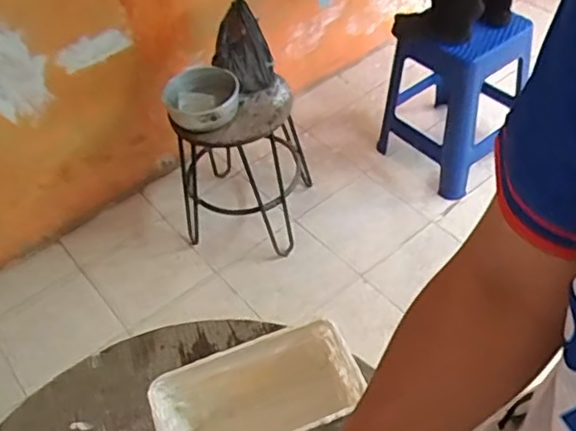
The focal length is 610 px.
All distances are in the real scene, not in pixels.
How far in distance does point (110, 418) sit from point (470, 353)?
0.488 meters

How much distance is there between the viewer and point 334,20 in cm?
228.5

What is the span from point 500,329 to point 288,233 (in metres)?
1.498

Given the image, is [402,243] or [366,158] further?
[366,158]

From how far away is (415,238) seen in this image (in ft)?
5.989

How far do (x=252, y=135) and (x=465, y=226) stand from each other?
0.723m

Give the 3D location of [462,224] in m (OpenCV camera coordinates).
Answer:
(0.532, 0.028, 1.831)

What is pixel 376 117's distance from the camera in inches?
88.11

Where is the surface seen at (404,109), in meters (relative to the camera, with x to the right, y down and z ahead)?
(0.413, -0.374, 2.146)

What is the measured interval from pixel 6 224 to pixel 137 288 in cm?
43.4

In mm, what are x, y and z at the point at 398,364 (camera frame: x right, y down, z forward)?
(78, 106, 424)

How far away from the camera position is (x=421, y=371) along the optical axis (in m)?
0.416

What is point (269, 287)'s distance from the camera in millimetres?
1791

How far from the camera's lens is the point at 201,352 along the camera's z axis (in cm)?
78.2

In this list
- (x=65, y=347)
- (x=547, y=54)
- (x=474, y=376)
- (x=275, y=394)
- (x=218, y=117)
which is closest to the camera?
(x=547, y=54)

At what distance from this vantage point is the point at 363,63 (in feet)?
7.887

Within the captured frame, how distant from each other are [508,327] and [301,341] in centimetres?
27.6

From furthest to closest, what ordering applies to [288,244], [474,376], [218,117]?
[288,244], [218,117], [474,376]

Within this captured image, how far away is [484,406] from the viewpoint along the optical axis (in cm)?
41.1

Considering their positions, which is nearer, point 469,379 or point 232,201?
point 469,379

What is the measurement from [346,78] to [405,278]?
1007mm

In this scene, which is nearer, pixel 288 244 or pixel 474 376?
pixel 474 376

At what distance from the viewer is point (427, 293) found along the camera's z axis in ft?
1.377
